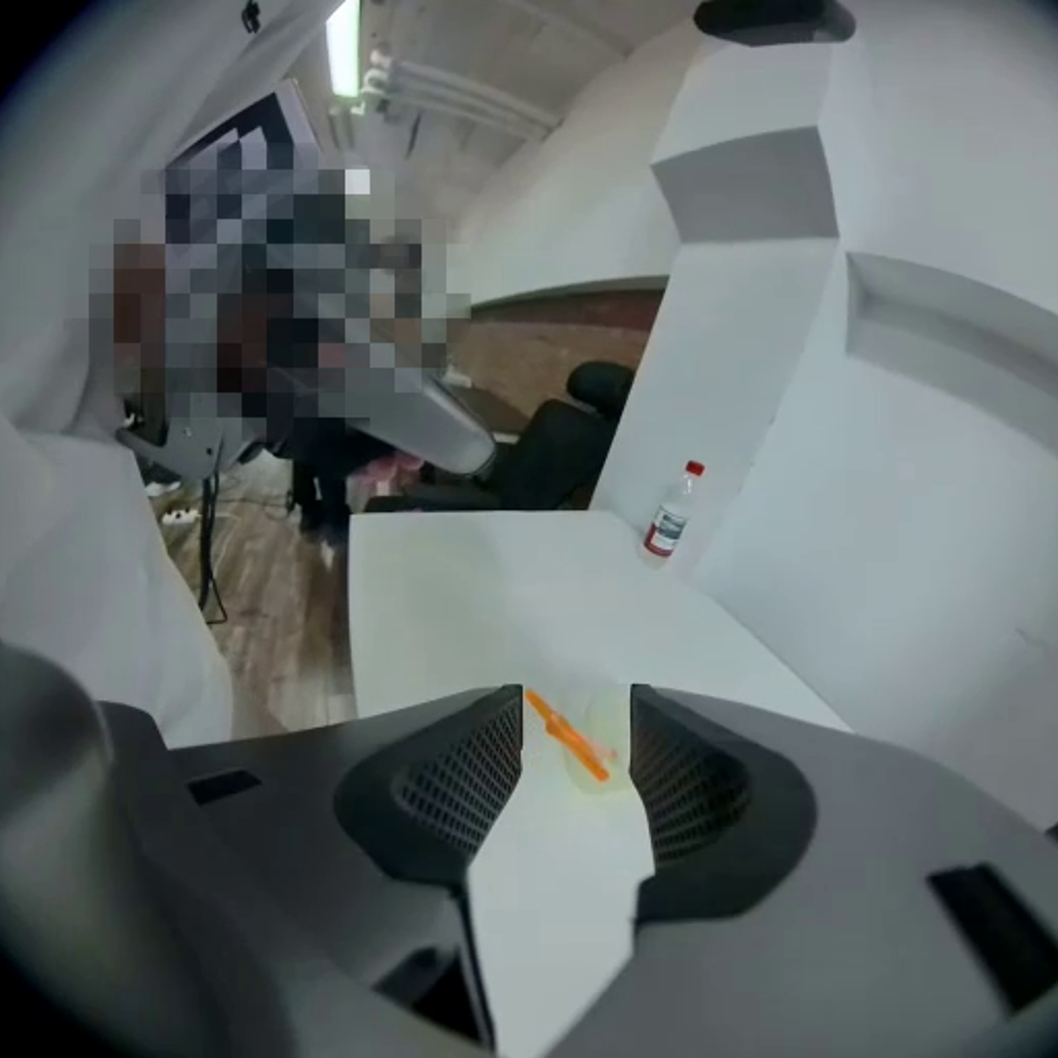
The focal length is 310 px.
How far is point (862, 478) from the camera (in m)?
0.444
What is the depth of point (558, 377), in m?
1.252
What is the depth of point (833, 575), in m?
0.495
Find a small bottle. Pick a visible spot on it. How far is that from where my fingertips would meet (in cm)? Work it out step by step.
Where the fingertips would meet: pixel (554, 680), depth: about 10.7 cm
Small bottle: pixel (676, 509), depth: about 55.7 cm
Forward = object depth - fingertip depth = 55.7 - 10.7 = 45.0 cm
Right of the fingertips: about 19.5 cm
Down from the fingertips: about -9.8 cm
Straight-line distance = sqrt(forward^2 + right^2 + down^2) = sqrt(45.0^2 + 19.5^2 + (-9.8)^2) = 50.0 cm
